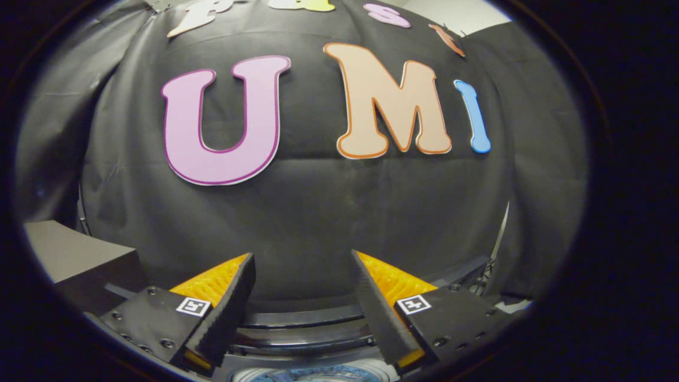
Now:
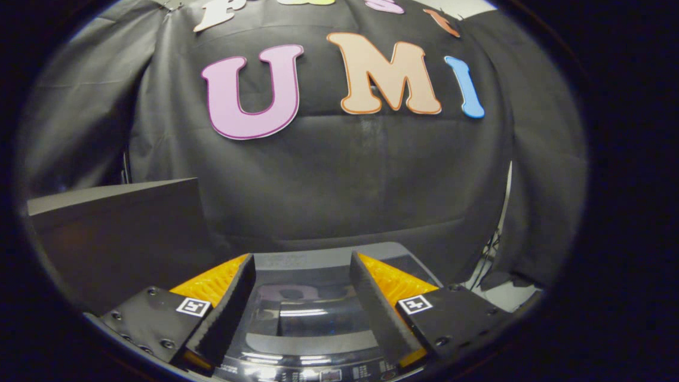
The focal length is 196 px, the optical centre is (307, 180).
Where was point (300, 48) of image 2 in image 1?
[286, 61]
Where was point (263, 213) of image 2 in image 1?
hidden
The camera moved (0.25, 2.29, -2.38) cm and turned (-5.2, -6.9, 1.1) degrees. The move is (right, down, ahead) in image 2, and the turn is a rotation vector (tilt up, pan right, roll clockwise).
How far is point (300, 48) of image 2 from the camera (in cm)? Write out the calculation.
Match in image 1: (286, 61)
Lens distortion: too large to triangulate
Depth: about 28.2 cm
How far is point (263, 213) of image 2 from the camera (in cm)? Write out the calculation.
Match in image 1: hidden, so can't triangulate
Depth: about 31.0 cm
